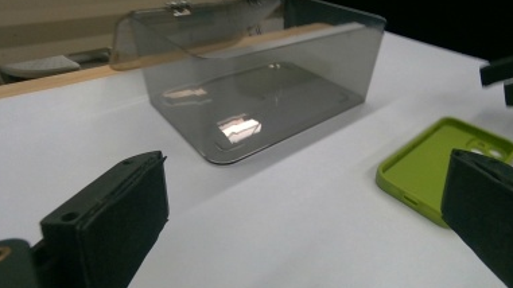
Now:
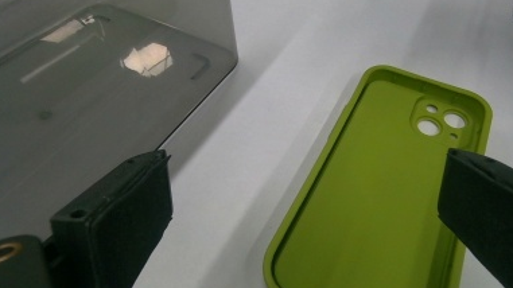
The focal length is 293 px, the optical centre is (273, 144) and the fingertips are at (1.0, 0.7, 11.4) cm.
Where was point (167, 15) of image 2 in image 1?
[325, 73]
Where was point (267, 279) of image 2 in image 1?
[380, 173]
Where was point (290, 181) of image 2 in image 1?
[388, 154]
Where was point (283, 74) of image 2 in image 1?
[390, 112]
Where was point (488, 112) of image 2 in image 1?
out of view
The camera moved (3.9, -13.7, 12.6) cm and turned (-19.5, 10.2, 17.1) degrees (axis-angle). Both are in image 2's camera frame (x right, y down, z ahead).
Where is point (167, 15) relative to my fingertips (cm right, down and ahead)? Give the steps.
Match in image 1: (325, 73)
Lens distortion: small
Without the rotation = (325, 73) rotated by (19.5, -10.2, -17.1) degrees = (234, -51)
Shift in x = 234 - 167 = 67 px
Pixels from centre = 234 - 273 = -39 px
Depth = (focal length * move right - pixels from centre * move ahead) / shift = (293 * 3.9 - (-39) * 12.6) / 67 = (1142.7 - (-491.4)) / 67 = 1634.1 / 67 = 24.4 cm
Right of the camera = (x - centre x) * depth / focal length = (167 - 273) * 24.4 / 293 = -8.8 cm
Down from the camera = (y - centre y) * depth / focal length = (15 - 144) * 24.4 / 293 = -10.7 cm
From the fingertips = (right, down, depth) - fingertips = (-8.8, -10.7, 24.4) - (1.0, 0.7, 11.4) = (-9.8, -11.4, 13.0) cm
Would the fingertips close on that exact spot? no
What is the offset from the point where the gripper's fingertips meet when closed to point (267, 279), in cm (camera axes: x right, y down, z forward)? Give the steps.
Match in image 1: (380, 173)
Lens distortion: small
Without the rotation = (380, 173) rotated by (19.5, -10.2, -17.1) degrees = (316, 49)
Shift in y = 49 - 279 = -230 px
Pixels from centre = 49 - 144 = -95 px
Depth = (focal length * move down - pixels from centre * move ahead) / shift = (293 * (-13.7) - (-95) * 12.6) / (-230) = (-4014.1 - (-1197)) / (-230) = -2817.1 / (-230) = 12.2 cm
Right of the camera = (x - centre x) * depth / focal length = (267 - 273) * 12.2 / 293 = -0.2 cm
Down from the camera = (y - centre y) * depth / focal length = (279 - 144) * 12.2 / 293 = 5.6 cm
From the fingertips = (right, down, depth) - fingertips = (-0.2, 5.6, 12.2) - (1.0, 0.7, 11.4) = (-1.2, 4.9, 0.8) cm
Would the fingertips close on that exact spot? no
